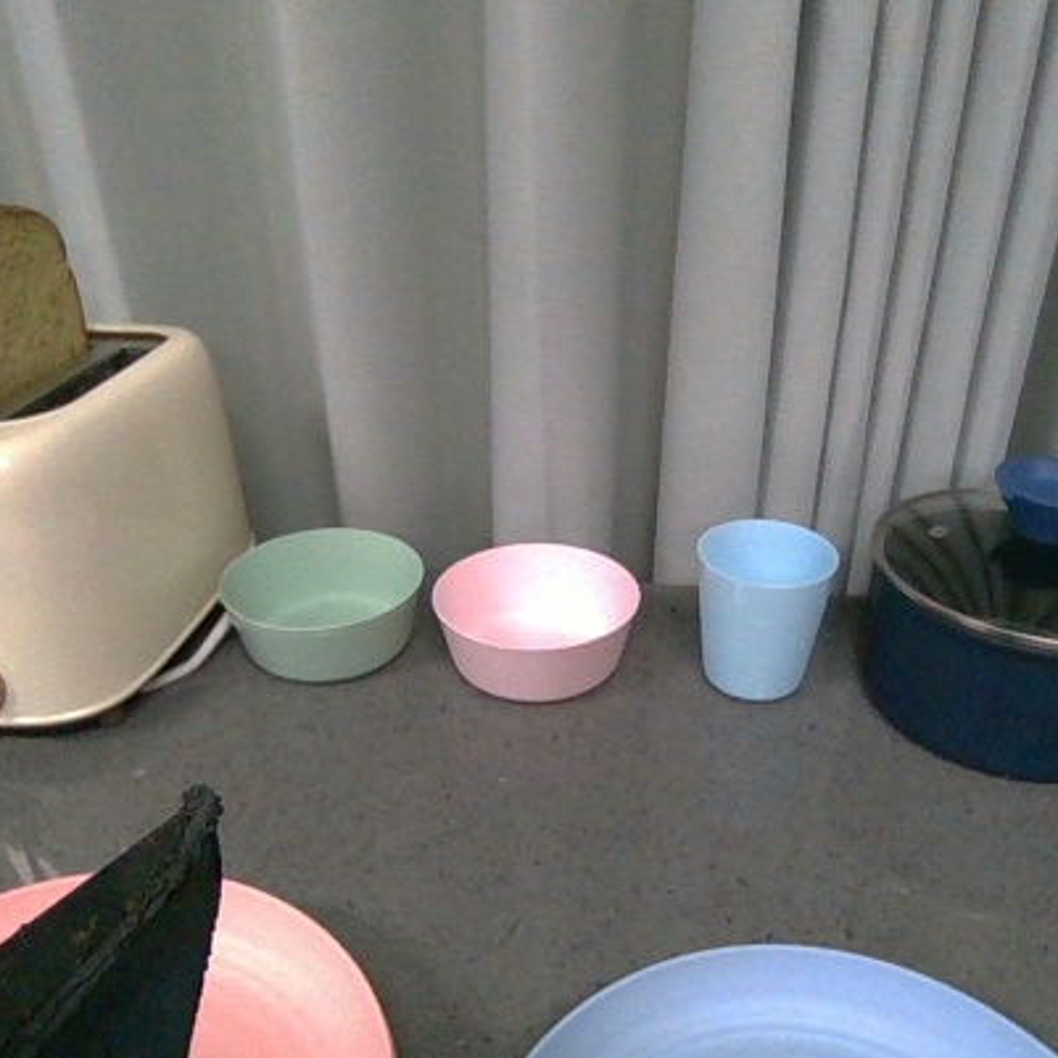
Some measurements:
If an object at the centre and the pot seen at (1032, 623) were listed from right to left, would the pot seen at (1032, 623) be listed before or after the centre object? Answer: Before
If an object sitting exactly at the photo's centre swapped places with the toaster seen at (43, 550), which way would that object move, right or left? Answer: Left
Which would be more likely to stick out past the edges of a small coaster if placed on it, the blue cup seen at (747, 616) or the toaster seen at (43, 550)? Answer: The toaster
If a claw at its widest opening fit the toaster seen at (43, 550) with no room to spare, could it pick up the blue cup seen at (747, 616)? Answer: Yes
